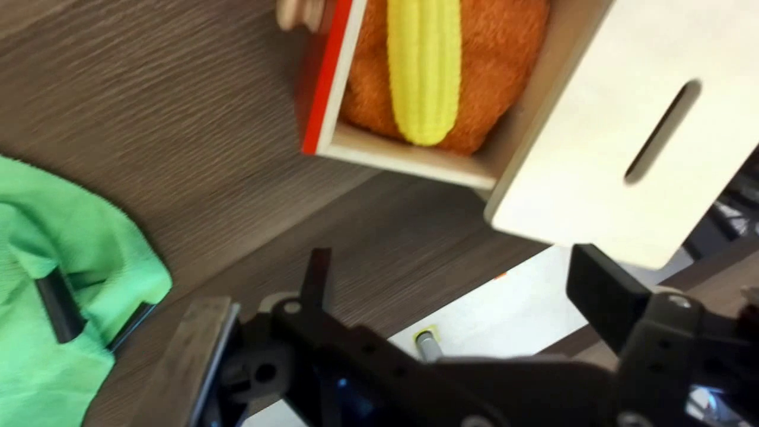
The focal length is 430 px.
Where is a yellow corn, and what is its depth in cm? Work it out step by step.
Pixel: (423, 19)
Edges: (389, 72), (460, 72)
Apparent size = 460 - 389 = 71 px
Physical size ≈ 3.9 cm
Depth = focal length * physical size / apparent size = 430 * 3.9 / 71 = 23.6 cm
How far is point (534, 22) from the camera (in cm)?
25.5
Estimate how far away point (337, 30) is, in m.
0.196
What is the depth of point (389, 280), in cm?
40.1
